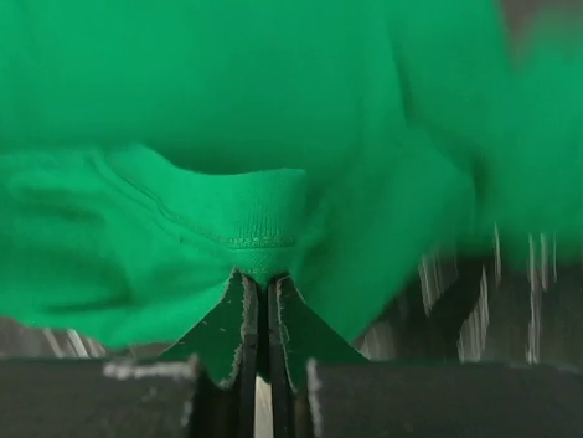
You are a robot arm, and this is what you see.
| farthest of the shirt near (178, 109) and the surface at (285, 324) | the shirt near (178, 109) |
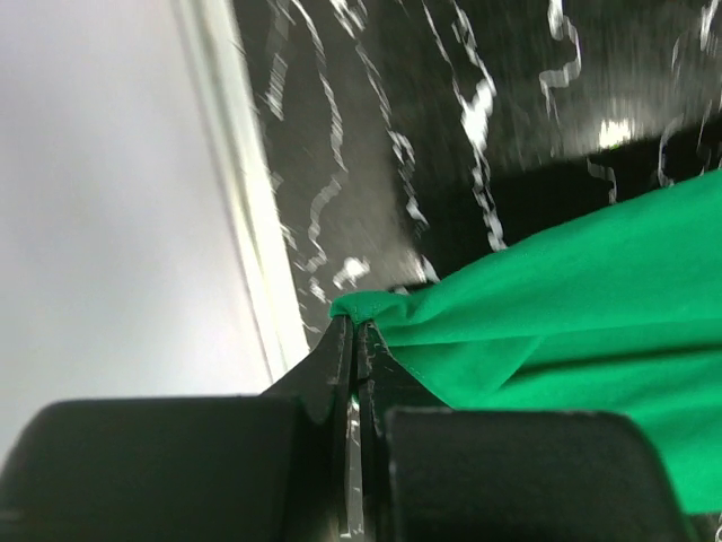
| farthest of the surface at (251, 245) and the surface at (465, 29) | the surface at (251, 245) |
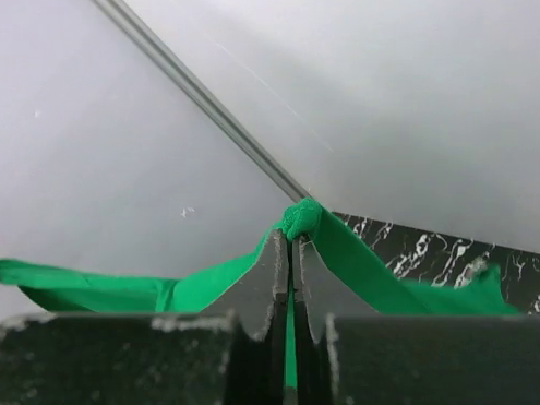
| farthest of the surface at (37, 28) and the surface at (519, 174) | the surface at (37, 28) |
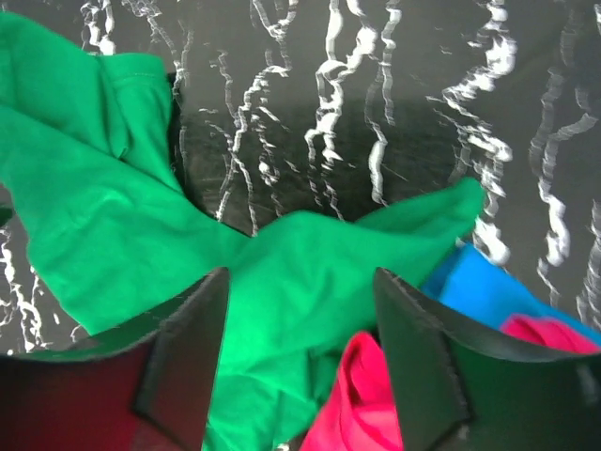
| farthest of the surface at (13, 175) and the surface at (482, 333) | the surface at (13, 175) |
